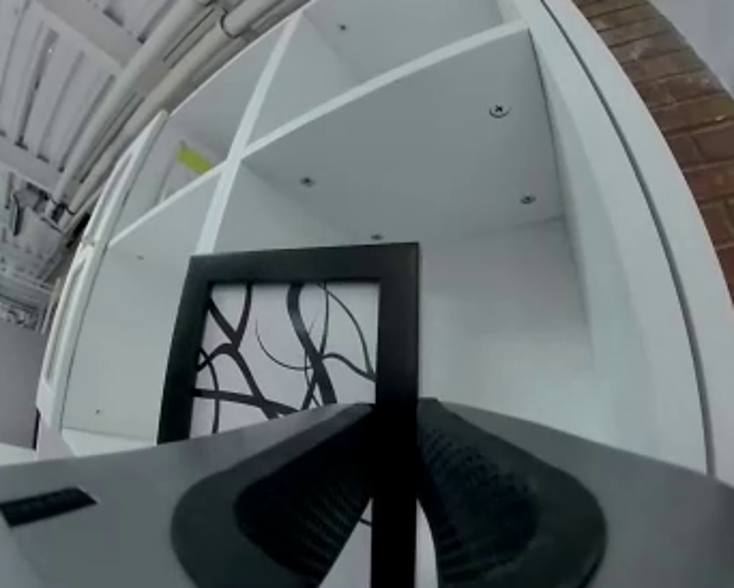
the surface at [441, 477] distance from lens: 10 cm.
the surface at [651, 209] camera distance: 9 cm.
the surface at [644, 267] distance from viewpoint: 9 cm.
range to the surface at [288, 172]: 29 cm.
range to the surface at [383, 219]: 36 cm.
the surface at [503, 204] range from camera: 32 cm.
